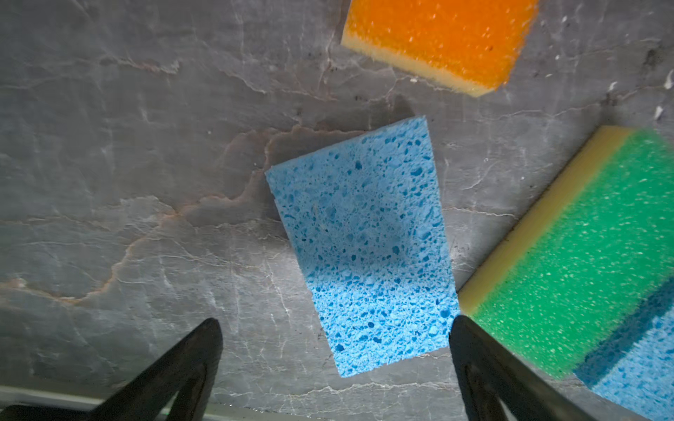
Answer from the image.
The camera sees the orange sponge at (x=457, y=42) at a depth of 0.092 m.
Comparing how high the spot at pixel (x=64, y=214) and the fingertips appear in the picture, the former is higher.
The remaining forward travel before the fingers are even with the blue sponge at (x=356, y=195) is 0.040 m.
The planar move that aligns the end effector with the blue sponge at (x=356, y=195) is 0.010 m to the right and 0.040 m up.
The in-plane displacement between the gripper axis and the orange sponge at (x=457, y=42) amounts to 0.047 m to the right and 0.098 m up.
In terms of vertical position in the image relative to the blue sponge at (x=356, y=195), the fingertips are further down.
